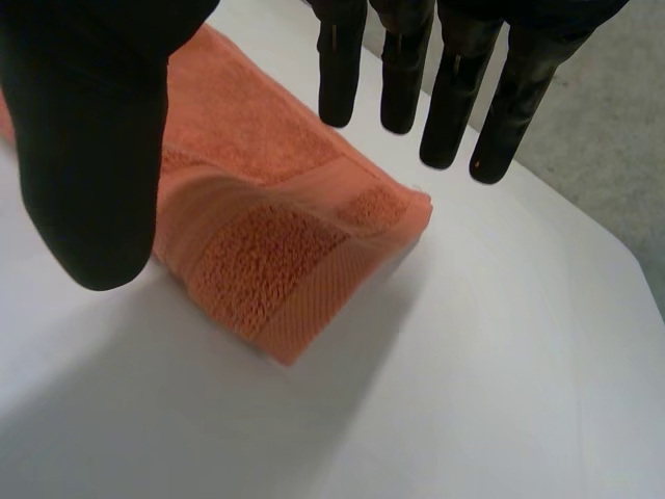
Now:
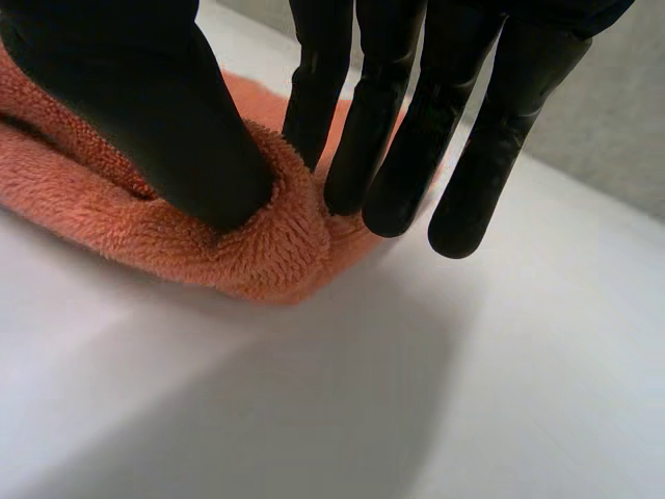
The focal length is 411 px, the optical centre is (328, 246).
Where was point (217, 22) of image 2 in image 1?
out of view
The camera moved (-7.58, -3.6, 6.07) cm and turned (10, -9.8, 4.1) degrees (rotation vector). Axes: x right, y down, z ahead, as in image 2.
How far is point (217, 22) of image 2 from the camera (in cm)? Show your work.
Same point in image 1: out of view, so can't triangulate
Depth ~ 63.8 cm
